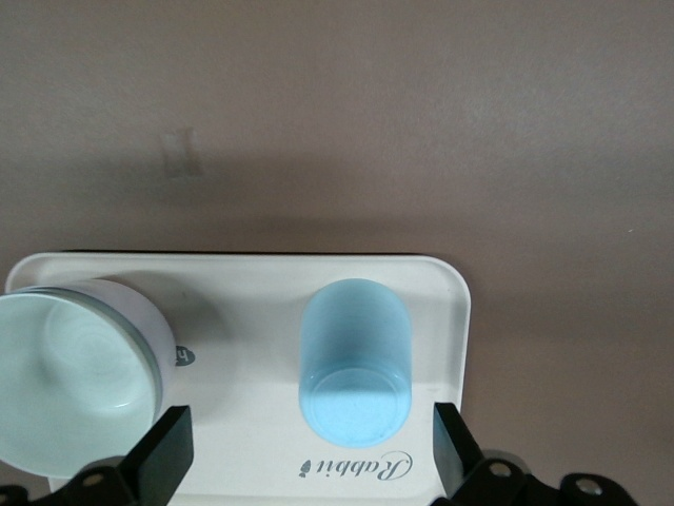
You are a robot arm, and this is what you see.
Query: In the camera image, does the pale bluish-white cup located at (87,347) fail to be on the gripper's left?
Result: no
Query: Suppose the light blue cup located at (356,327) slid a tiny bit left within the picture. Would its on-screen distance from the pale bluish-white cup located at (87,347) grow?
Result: no
